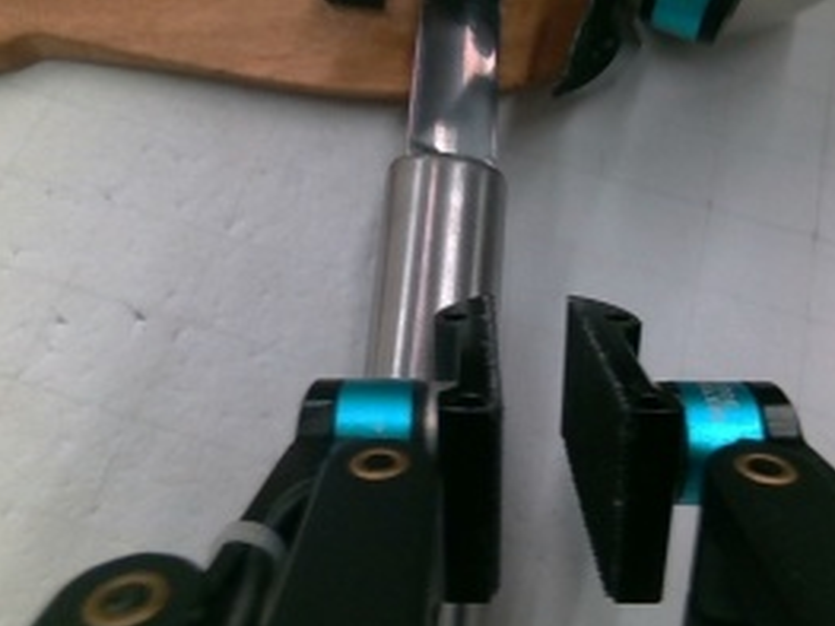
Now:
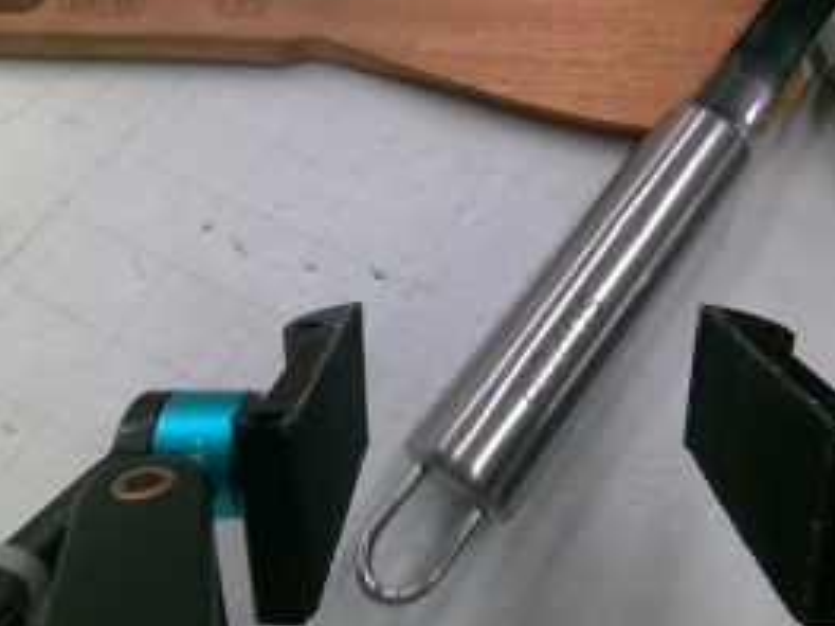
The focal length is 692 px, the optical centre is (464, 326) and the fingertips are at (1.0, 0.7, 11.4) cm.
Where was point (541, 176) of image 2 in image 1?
[319, 165]
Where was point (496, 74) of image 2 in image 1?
[255, 51]
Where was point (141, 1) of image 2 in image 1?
out of view
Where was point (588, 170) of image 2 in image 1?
[374, 149]
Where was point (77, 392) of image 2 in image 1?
out of view
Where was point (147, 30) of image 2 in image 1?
out of view
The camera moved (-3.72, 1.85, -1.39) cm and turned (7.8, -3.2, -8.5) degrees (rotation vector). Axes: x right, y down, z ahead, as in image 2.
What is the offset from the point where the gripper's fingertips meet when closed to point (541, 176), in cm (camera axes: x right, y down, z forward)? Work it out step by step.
Match in image 1: (319, 165)
Lens distortion: small
Corrected for the turn = (319, 165) rotated by (-7.8, 3.2, 8.5) degrees = (379, 246)
Disparity in x = 379 − 541 = -162 px
Pixels from centre = 379 − 464 = -85 px
Depth = (focal length × move right − pixels from centre × move ahead) / disparity = (692 × (-3.72) − (-85) × (-1.39)) / (-162) = (-2574.24 − 118.15) / (-162) = -2692.39 / (-162) = 16.6 cm
Right of the camera = (x − centre x) × depth / focal length = (541 − 464) × 16.6 / 692 = 1.8 cm
Down from the camera = (y − centre y) × depth / focal length = (176 − 326) × 16.6 / 692 = -3.6 cm
From the fingertips = (right, down, depth) − fingertips = (1.8, -3.6, 16.6) − (1.0, 0.7, 11.4) = (0.8, -4.3, 5.2) cm
Would the fingertips close on that exact spot? no
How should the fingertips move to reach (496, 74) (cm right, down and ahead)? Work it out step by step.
Match in image 1: (255, 51)
Lens distortion: small
Corrected for the turn = (255, 51) rotated by (-7.8, 3.2, 8.5) degrees = (338, 135)
Disparity in x = 338 − 496 = -158 px
Pixels from centre = 338 − 464 = -126 px
Depth = (focal length × move right − pixels from centre × move ahead) / disparity = (692 × (-3.72) − (-126) × (-1.39)) / (-158) = (-2574.24 − 175.14) / (-158) = -2749.38 / (-158) = 17.4 cm
Right of the camera = (x − centre x) × depth / focal length = (496 − 464) × 17.4 / 692 = 0.8 cm
Down from the camera = (y − centre y) × depth / focal length = (74 − 326) × 17.4 / 692 = -6.3 cm
From the fingertips = (right, down, depth) − fingertips = (0.8, -6.3, 17.4) − (1.0, 0.7, 11.4) = (-0.2, -7.0, 6.0) cm
Would the fingertips close on that exact spot? no
